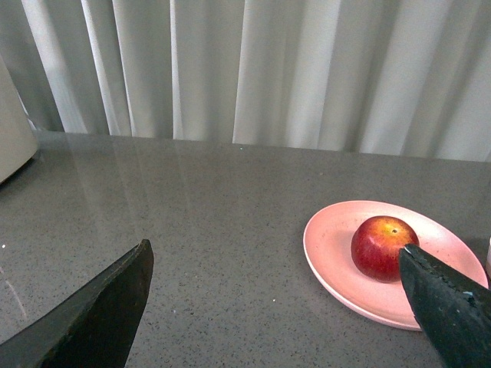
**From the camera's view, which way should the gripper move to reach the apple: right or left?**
Right.

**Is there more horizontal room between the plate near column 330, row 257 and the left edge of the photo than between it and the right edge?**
Yes.

